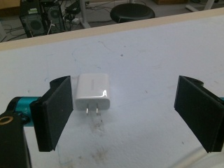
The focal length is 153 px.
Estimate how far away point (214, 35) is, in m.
0.37
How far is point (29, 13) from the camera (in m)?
1.21
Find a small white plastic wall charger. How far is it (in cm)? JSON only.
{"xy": [92, 91], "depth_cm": 20.4}
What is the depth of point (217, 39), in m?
0.36
